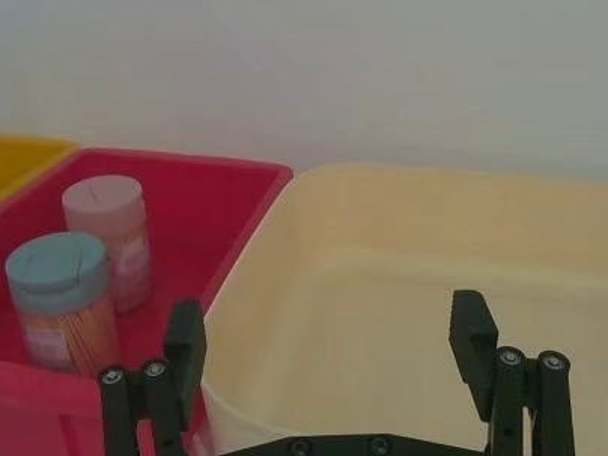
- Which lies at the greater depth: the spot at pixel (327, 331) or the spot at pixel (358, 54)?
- The spot at pixel (358, 54).
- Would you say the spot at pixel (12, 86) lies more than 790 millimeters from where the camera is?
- No.
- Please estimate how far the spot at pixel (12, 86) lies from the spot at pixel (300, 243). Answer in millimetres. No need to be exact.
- 368 millimeters.
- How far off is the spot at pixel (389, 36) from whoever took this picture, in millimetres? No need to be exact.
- 488 millimeters.
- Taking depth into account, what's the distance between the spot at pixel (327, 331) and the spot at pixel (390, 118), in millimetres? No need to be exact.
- 218 millimeters.
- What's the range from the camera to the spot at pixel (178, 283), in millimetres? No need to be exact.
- 436 millimeters.
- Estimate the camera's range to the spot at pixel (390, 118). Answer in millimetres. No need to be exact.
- 522 millimeters.
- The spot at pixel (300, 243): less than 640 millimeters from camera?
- Yes.
